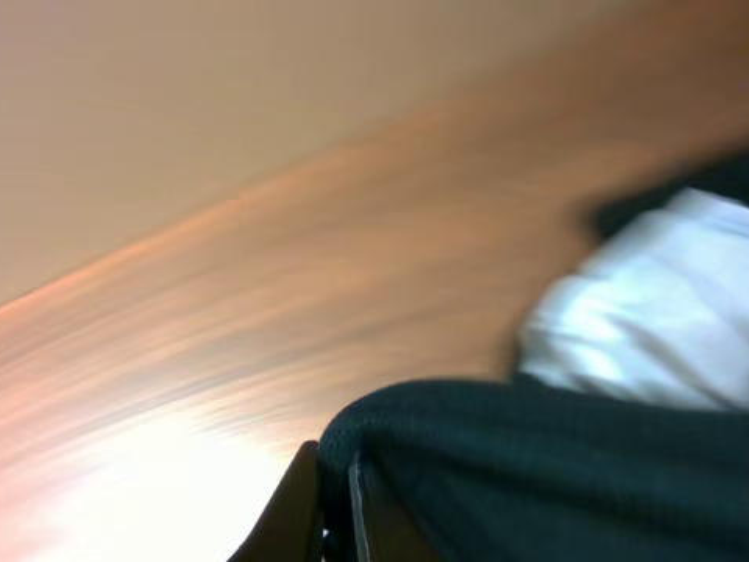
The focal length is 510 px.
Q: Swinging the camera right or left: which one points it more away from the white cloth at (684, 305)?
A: Left.
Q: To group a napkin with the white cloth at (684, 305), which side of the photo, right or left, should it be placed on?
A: Right.
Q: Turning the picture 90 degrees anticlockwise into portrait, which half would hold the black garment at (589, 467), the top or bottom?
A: Top.
